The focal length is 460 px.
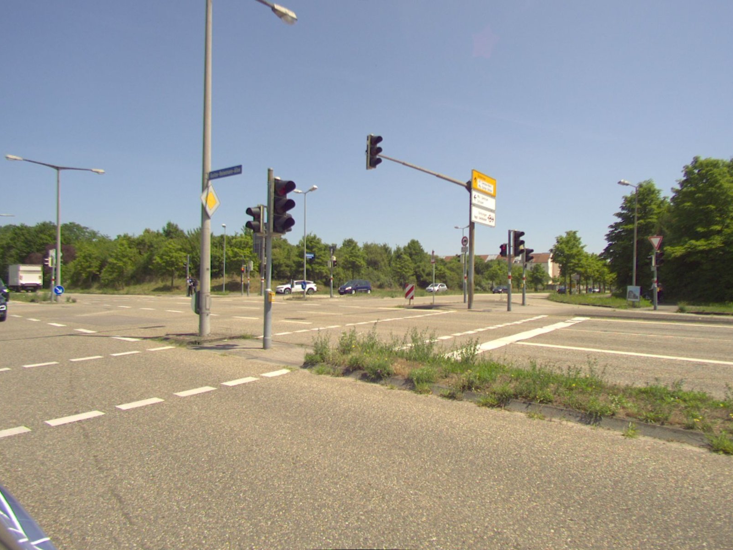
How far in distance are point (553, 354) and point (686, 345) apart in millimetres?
3396

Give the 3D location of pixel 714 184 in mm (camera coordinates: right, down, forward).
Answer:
(22777, -5778, 29930)

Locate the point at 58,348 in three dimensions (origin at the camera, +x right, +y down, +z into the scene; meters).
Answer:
(-6.92, 1.59, 10.24)

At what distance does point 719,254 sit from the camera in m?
28.8

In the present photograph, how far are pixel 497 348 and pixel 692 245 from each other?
26.8m

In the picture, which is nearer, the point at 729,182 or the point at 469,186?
the point at 469,186

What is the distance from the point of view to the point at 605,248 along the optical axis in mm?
42635

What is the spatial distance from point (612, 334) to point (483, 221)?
10.5 metres

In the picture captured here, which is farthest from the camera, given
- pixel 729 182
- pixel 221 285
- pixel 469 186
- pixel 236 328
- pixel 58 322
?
pixel 221 285

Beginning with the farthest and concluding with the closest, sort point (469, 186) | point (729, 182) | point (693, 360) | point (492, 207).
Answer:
1. point (729, 182)
2. point (492, 207)
3. point (469, 186)
4. point (693, 360)

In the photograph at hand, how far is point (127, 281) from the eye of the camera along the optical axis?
65023mm

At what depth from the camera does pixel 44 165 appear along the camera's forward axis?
2961cm

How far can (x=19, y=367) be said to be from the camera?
25.6 ft

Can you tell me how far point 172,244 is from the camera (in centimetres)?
6786

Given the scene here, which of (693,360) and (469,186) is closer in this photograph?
(693,360)

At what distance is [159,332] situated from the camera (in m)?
12.9

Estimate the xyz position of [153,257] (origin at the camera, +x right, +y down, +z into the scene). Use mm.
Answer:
(-29662, -2400, 63520)

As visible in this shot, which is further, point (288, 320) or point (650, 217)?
point (650, 217)

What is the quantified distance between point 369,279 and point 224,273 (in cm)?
2760

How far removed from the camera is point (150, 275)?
63989mm

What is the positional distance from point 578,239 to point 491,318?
43665mm

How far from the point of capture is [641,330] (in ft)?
42.4

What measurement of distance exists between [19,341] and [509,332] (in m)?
12.6
